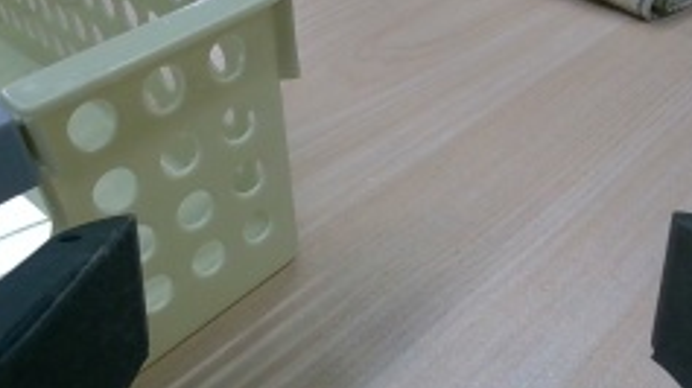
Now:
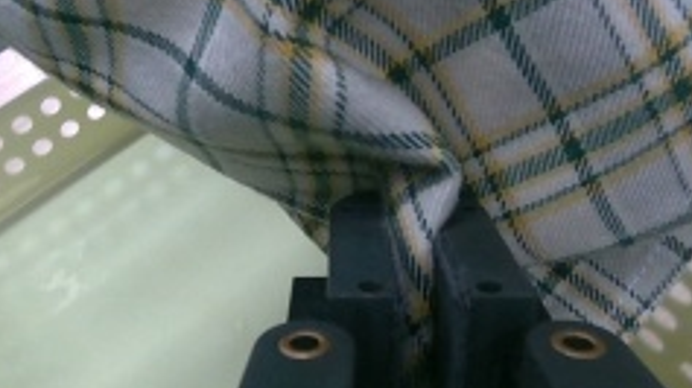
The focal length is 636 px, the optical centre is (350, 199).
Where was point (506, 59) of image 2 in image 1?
out of view
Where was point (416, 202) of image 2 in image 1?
out of view
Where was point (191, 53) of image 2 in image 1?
out of view
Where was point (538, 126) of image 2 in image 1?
out of view
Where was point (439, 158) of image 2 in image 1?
out of view
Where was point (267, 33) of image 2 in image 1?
out of view
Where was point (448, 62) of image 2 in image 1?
out of view
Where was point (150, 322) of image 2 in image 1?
out of view
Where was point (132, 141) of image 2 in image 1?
out of view
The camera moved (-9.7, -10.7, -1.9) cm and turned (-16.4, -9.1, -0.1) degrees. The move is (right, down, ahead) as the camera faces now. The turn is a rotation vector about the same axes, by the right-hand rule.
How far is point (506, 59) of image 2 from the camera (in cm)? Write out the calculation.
Match in image 1: out of view, so can't triangulate
Estimated depth ≈ 8.1 cm
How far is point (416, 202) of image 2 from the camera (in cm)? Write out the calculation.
Match in image 1: out of view, so can't triangulate
Estimated depth ≈ 8.7 cm
